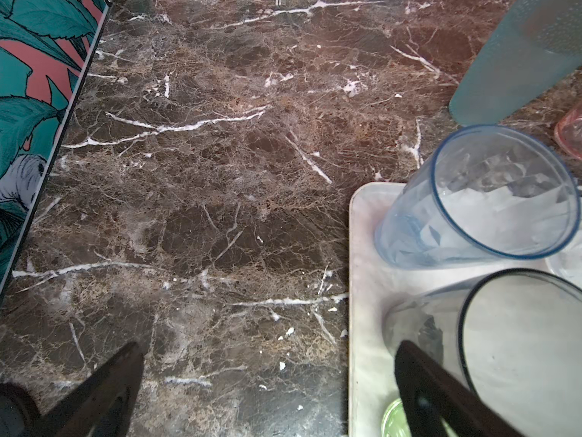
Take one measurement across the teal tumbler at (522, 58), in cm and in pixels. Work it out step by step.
True size ≈ 7.6 cm
Edges: (498, 25), (545, 89)
Apparent size = √((545 - 498)² + (89 - 25)²) = 79 px
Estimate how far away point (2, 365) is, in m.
0.27
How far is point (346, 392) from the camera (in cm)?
24.7
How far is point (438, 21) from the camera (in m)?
0.39
